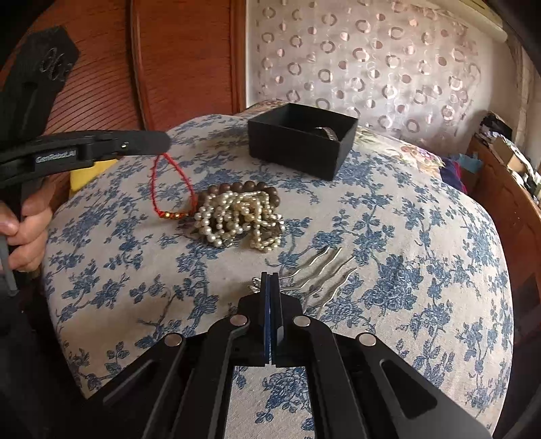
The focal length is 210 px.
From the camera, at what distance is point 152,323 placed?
132 mm

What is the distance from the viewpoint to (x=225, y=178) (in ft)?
0.84

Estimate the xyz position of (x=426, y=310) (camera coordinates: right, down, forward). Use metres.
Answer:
(0.139, 0.074, 0.135)

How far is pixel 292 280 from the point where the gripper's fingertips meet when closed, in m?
0.04

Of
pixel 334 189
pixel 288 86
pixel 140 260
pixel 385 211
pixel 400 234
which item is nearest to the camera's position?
pixel 140 260

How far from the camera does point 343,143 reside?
0.22 meters

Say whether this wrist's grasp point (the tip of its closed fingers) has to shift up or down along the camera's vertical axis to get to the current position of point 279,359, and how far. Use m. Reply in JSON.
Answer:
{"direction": "down", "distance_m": 0.018}

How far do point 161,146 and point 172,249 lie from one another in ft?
0.31

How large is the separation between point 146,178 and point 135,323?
0.21m

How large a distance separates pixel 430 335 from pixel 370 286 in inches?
3.02

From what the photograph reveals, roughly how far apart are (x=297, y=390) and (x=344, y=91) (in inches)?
86.92

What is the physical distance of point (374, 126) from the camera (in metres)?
1.72

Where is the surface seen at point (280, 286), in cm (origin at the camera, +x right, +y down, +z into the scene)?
(0.8, 4.6, 16.0)

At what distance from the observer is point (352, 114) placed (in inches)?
68.94

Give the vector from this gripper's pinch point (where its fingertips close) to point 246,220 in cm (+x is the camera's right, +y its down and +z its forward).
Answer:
(-2.2, -4.3, 5.6)

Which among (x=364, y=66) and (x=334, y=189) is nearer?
(x=334, y=189)

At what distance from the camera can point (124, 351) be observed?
4.40 inches

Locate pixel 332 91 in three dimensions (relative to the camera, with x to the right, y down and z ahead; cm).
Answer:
(62.3, -135.1, 167.8)

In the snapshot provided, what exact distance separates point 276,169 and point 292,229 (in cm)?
10.8

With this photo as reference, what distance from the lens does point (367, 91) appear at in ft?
4.96

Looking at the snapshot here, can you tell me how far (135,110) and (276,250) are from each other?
3.203ft

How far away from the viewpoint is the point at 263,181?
0.25 metres

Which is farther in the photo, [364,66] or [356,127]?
[364,66]

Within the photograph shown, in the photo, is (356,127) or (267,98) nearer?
(356,127)

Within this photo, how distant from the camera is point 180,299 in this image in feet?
0.49

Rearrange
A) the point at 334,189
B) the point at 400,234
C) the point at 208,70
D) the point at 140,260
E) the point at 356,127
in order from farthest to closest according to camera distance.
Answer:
the point at 208,70, the point at 356,127, the point at 334,189, the point at 400,234, the point at 140,260

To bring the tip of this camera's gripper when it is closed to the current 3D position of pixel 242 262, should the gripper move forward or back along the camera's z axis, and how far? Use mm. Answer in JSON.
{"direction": "forward", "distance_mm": 45}
